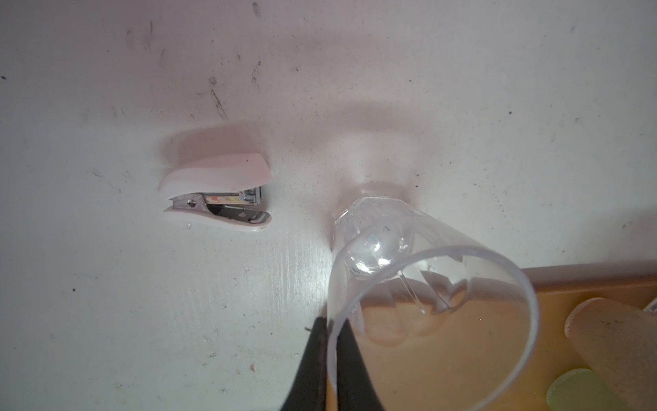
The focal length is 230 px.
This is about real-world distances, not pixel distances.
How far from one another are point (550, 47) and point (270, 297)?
24.8 cm

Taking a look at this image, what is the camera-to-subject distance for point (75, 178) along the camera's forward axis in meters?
0.141

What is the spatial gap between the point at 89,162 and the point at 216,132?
0.256 feet

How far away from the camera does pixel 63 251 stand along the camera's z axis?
15.3cm

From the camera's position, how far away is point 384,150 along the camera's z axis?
0.154m

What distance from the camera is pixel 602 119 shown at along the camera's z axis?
0.533ft

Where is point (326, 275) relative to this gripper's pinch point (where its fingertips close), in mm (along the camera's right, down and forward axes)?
(-2, 2, 84)

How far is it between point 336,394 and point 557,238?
221 millimetres

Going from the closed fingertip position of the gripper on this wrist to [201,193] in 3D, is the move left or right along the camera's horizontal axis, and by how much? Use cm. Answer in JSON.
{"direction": "left", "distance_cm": 7.2}

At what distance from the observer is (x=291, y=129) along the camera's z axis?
0.144 m

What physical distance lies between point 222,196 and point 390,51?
0.127m

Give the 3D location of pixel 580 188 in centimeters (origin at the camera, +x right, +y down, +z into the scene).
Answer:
(19.3, -1.0, 17.7)

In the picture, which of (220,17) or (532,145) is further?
(532,145)

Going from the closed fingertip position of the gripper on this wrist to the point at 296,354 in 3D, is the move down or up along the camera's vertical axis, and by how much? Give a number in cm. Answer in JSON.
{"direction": "down", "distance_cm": 7.2}

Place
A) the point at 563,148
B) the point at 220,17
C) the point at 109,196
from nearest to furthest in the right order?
the point at 220,17
the point at 109,196
the point at 563,148

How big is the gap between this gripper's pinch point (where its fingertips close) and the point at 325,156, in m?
0.098

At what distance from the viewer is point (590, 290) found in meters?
0.205

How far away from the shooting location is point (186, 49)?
127 millimetres

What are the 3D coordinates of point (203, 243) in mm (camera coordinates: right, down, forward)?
(-89, 27, 160)

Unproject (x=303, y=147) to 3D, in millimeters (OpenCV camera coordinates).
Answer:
(-17, -33, 148)

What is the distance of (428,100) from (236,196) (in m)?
0.131

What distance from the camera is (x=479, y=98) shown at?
15.0 cm

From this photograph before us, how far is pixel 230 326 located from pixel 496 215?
0.732 ft

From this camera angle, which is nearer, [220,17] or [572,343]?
[220,17]

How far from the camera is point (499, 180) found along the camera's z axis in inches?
6.62

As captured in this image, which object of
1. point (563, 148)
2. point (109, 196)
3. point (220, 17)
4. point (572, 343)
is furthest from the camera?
point (572, 343)

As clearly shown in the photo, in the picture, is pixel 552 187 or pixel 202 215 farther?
pixel 552 187
